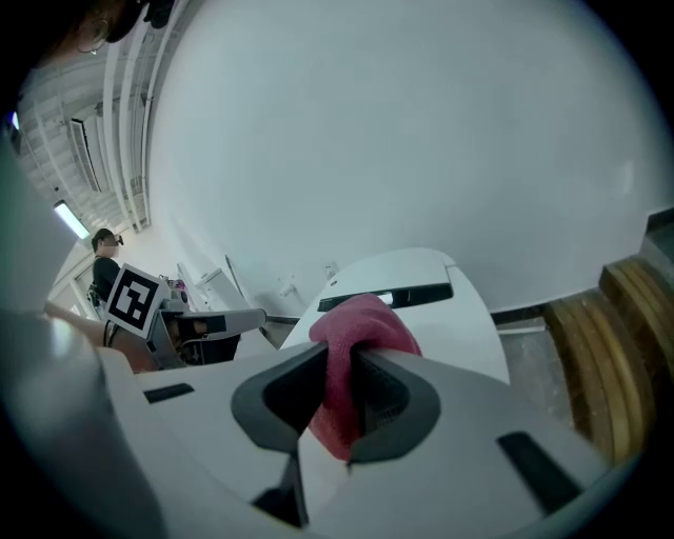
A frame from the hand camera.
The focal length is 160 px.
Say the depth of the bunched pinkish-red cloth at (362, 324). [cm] The depth is 10.3 centimeters.
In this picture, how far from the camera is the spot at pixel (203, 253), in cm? It's about 128.0 centimeters away.
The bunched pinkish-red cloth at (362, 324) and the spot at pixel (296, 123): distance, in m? Close to 0.652 meters.
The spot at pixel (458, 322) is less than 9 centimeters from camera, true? Nope
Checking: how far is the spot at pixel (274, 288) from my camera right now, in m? The depth is 1.054 meters.
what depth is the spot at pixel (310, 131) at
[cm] Roughly 43.5 centimeters from the viewpoint.
